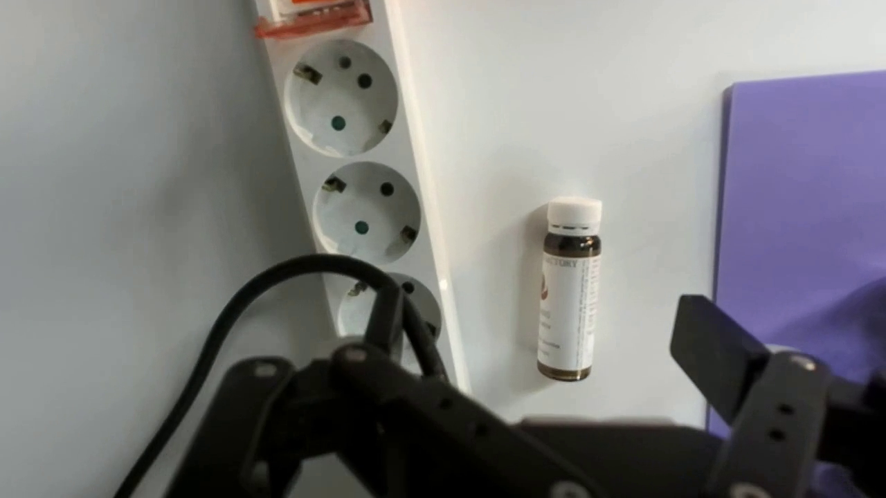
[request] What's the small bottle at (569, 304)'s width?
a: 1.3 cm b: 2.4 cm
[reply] b: 2.4 cm
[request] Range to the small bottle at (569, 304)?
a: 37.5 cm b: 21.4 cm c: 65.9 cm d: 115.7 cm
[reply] b: 21.4 cm
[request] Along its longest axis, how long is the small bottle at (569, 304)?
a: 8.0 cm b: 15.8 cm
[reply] a: 8.0 cm
